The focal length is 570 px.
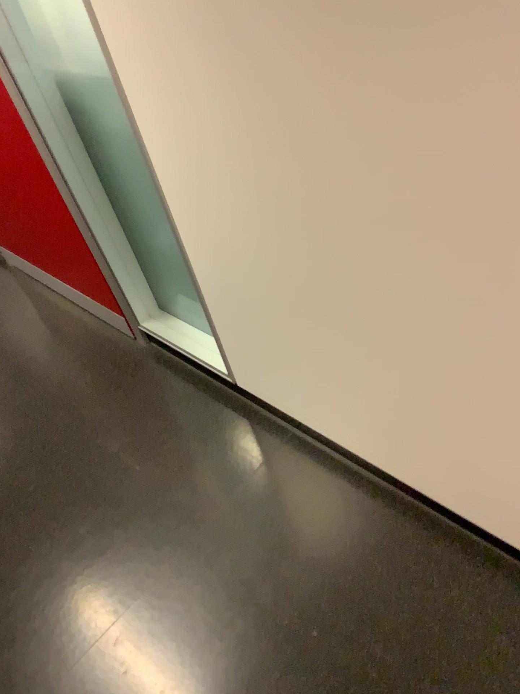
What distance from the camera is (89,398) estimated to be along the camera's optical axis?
1.82 meters

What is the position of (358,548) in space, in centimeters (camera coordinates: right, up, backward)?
(22, -45, -128)

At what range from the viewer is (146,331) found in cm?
193

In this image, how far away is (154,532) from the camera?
1.42 meters

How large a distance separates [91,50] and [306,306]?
0.71 metres

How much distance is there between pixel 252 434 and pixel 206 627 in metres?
0.50

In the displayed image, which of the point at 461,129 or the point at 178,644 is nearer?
the point at 461,129

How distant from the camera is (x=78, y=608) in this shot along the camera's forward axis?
133 centimetres

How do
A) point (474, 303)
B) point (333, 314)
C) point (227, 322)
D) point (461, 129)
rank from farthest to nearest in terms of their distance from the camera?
point (227, 322), point (333, 314), point (474, 303), point (461, 129)

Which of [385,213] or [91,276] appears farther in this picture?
[91,276]

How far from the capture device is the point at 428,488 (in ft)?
3.95

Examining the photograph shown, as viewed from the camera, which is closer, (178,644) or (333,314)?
(333,314)

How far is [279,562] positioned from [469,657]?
0.42 m

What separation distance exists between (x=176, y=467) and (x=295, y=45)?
3.69 feet

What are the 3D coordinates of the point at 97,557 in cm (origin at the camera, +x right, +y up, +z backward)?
(-40, -51, -141)

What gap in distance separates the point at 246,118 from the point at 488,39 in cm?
39

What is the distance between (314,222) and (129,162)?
686mm

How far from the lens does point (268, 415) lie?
1585 mm

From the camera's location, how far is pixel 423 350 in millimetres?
921

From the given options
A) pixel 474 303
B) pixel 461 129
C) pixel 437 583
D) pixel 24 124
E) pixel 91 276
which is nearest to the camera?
pixel 461 129

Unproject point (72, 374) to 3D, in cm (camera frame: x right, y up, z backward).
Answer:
(-63, -9, -192)

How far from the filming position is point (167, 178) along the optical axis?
44.4 inches

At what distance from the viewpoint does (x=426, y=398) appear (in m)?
1.00
